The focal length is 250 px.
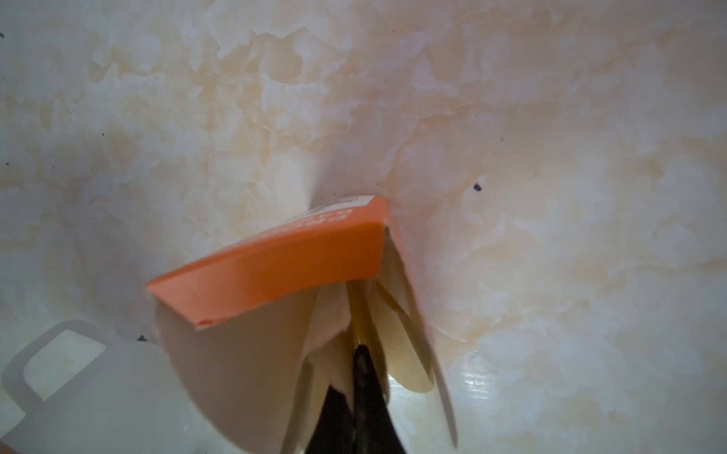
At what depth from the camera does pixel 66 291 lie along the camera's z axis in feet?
0.731

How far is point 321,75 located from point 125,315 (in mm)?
240

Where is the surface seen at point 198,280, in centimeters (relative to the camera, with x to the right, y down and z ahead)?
(-3.2, 1.2, 5.2)

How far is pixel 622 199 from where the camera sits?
5.26 inches

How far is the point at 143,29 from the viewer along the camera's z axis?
0.174 metres

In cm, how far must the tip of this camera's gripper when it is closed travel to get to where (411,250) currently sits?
8.0

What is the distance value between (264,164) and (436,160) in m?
0.110

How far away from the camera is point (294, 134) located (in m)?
0.163

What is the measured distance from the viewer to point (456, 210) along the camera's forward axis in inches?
5.91

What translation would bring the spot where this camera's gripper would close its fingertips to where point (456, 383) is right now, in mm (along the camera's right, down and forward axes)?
(68, 51, 70)

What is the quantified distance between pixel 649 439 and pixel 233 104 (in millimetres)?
314

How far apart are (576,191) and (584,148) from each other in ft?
0.068

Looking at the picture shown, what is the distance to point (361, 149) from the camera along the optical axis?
0.156m

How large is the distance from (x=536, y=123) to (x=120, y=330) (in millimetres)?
336

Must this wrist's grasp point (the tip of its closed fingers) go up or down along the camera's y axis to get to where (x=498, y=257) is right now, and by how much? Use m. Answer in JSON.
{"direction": "up", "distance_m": 0.027}

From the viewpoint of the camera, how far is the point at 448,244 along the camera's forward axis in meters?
0.154

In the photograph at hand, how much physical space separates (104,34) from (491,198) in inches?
11.10

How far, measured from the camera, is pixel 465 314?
15.7 centimetres

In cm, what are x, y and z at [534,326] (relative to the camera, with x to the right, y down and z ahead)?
(10.7, 6.2, 15.1)

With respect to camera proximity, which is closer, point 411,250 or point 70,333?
point 411,250

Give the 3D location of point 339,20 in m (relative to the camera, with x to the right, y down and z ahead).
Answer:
(-0.008, -0.107, 0.149)

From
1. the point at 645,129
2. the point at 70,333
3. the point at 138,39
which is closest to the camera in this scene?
the point at 645,129

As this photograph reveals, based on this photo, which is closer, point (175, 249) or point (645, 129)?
point (645, 129)

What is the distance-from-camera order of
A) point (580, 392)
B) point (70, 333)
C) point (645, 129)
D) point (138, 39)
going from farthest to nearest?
1. point (70, 333)
2. point (138, 39)
3. point (580, 392)
4. point (645, 129)

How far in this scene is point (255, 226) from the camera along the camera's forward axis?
0.178 m

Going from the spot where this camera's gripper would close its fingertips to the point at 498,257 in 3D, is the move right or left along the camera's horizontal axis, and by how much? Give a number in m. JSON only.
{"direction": "right", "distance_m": 0.086}
